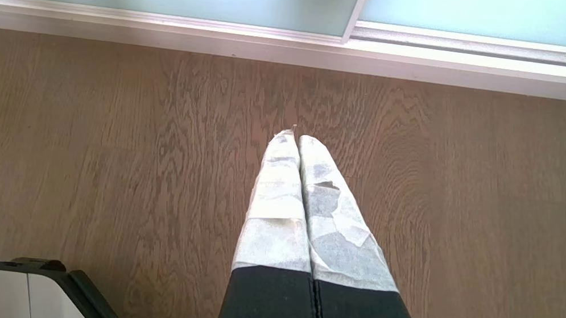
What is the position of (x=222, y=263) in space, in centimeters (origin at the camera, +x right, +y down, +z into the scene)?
(-11.1, 19.1, 65.8)

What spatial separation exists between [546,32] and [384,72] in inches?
10.75

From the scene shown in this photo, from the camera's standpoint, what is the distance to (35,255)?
0.623 meters

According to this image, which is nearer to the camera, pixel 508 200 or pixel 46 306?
pixel 46 306

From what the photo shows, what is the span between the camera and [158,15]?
68.8cm

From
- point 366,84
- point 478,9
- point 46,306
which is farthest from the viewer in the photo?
point 366,84

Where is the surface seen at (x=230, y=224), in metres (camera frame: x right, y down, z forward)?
(-0.100, 0.122, 0.680)

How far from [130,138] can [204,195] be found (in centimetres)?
18.5

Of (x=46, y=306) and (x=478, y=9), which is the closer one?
(x=46, y=306)

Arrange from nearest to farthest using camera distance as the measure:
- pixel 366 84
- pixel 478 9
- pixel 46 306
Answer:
pixel 46 306 < pixel 478 9 < pixel 366 84

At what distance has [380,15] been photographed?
0.632m

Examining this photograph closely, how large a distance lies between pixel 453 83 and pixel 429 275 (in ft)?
1.311

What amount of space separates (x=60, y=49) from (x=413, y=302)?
2.827 feet

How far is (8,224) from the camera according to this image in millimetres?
633

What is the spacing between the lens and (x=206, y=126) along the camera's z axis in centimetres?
72.4

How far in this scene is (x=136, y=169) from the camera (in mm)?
686

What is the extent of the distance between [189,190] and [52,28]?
0.445 metres

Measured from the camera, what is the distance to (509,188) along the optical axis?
761 millimetres

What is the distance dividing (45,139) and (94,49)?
0.212 meters

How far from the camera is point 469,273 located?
2.346 feet

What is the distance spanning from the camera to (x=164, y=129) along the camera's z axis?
71.2cm

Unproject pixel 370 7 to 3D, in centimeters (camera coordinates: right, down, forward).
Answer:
(14.3, -25.0, 61.5)
